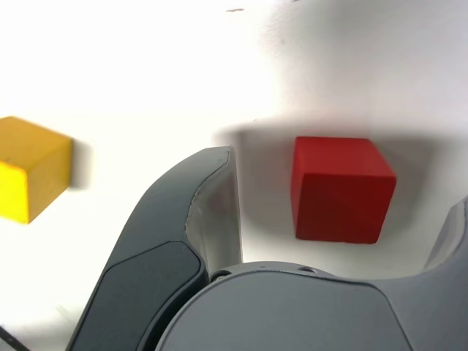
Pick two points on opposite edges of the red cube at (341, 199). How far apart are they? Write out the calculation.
Real size ≈ 5.4 cm
Endpoints: (339, 241), (346, 138)
Apparent size = sqrt((346 - 339)^2 + (241 - 138)^2) = 103 px
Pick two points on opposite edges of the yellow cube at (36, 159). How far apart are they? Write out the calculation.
Real size ≈ 5.4 cm
Endpoints: (36, 125), (36, 216)
Apparent size = 216 - 125 = 91 px
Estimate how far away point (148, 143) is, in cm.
17.0
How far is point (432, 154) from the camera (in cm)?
15.4
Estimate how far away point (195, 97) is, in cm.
15.2
